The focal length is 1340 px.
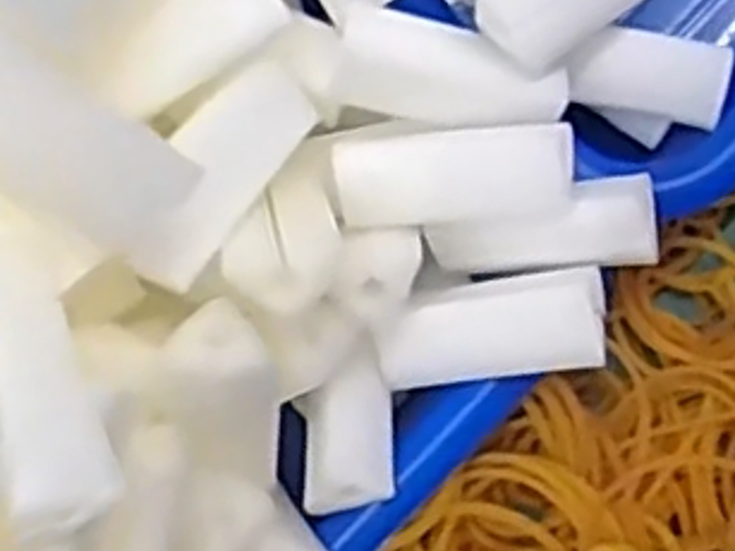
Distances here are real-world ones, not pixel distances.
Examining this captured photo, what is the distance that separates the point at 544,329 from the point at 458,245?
0.03 m

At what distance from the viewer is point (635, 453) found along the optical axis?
0.28 metres

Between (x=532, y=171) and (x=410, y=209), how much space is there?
26 millimetres

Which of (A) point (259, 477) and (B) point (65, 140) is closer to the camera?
(B) point (65, 140)

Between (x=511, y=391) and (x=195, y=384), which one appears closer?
(x=195, y=384)

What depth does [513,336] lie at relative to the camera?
26.9cm

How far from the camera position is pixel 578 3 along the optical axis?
0.846 feet

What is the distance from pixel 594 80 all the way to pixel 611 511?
0.09 metres

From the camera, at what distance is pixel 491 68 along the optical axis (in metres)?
0.26

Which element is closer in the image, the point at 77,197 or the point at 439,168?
the point at 77,197

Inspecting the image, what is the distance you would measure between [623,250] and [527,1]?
53 millimetres

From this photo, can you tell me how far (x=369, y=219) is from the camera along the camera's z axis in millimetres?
268

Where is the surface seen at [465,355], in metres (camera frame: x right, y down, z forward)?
(0.020, 0.016, 0.273)

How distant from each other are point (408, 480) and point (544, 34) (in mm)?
92

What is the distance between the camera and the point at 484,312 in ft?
0.88

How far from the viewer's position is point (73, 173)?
0.718ft

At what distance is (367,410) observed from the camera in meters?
0.27

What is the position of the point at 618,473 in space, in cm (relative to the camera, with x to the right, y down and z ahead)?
(5.3, 4.1, 28.3)

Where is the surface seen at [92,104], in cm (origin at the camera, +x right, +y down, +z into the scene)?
(-4.3, -2.7, 21.4)

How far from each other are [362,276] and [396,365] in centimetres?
2.7

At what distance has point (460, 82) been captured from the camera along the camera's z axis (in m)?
0.26
